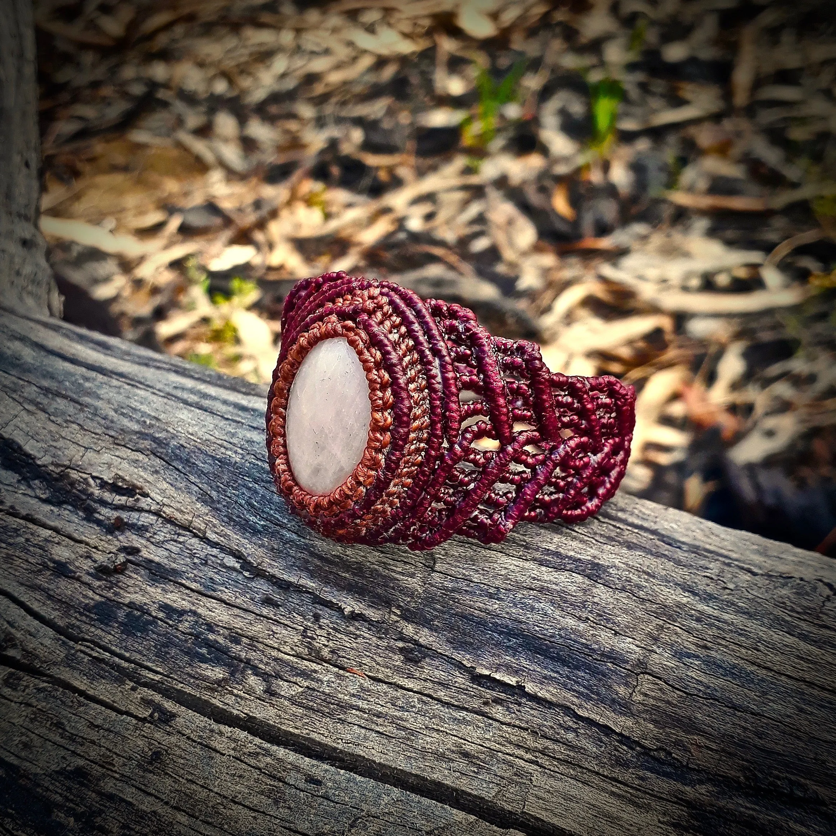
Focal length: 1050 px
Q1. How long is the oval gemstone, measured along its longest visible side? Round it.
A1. 3 cm

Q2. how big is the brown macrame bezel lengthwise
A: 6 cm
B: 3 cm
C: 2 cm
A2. B

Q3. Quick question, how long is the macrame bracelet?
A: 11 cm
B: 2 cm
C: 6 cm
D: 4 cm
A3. C

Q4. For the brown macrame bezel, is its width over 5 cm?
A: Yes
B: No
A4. B

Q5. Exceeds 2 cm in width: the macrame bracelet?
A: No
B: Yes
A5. B

